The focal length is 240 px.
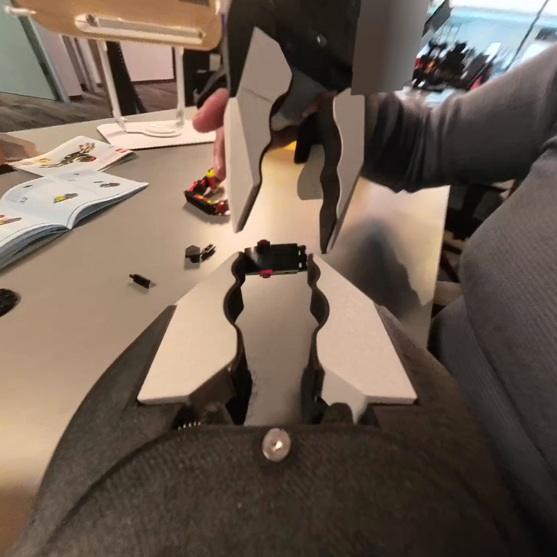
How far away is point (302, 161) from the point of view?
0.194 meters

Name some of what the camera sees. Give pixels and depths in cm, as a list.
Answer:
- worktop [85,304]: 20.9 cm
- small black lego assembly [273,261]: 14.1 cm

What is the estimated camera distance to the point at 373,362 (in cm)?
7.2

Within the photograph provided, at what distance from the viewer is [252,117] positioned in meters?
0.122

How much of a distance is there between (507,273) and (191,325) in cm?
24.0

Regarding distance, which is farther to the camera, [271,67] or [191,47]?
[191,47]

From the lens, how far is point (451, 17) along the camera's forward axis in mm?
3797

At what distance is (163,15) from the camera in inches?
17.07

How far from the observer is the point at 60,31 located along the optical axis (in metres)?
0.352

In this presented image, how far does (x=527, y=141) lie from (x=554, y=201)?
0.342ft

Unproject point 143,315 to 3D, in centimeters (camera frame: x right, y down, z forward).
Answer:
(-11.7, 3.3, 20.7)

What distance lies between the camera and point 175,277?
244 millimetres

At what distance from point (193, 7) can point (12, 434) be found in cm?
68.7

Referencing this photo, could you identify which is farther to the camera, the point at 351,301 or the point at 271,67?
the point at 271,67

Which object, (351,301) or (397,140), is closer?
(351,301)

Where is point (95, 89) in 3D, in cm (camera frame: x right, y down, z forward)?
(-275.8, -284.3, 367.7)

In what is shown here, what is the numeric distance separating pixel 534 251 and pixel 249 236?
26.5cm

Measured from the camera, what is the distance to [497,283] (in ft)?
0.648
